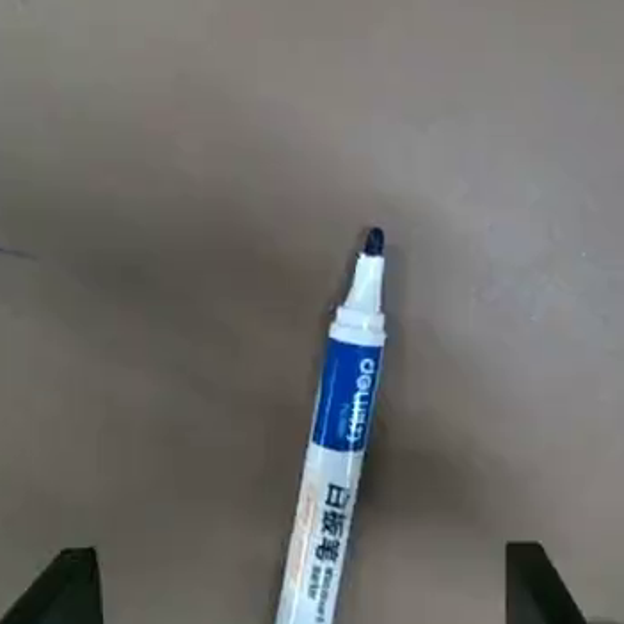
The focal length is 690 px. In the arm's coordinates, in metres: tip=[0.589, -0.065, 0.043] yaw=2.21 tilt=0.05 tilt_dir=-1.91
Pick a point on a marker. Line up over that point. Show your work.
Marker: at (329, 527)
Going straight down, the gripper lands at: (317, 508)
Gap right in the image: about 0.003 m
Gap up in the image: about -0.006 m
Image right, in the arm's axes = (cos(yaw), sin(yaw)) = (cos(2.21), sin(2.21)) = (-0.597, 0.803)
Image up, in the arm's axes = (-sin(yaw), cos(yaw)) = (-0.803, -0.597)
Move = gap right * image right + gap up * image up = 0.003 * (-0.597, 0.803) + (-0.006) * (-0.803, -0.597) = (0.003, 0.006) m
Target = tip + move = (0.589, -0.065) + (0.003, 0.006) = (0.592, -0.059) m
Length of the move = sqrt(0.003^2 + 0.006^2) = 0.007 m
Lined up before moving (within 0.02 m)? 0.007 < 0.02, so yes
